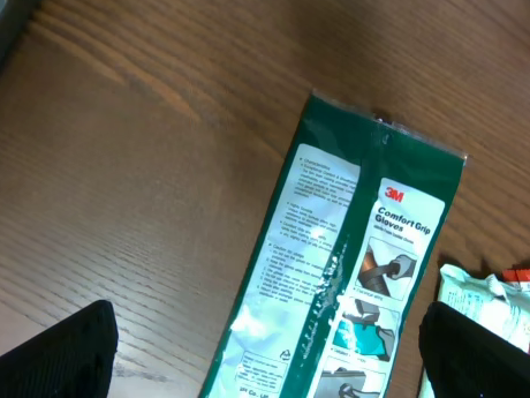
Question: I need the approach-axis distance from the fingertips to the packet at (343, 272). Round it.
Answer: 15 centimeters.

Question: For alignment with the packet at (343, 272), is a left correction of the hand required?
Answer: No.

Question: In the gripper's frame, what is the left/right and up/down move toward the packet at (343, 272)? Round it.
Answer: Right 6 centimeters, down 11 centimeters.

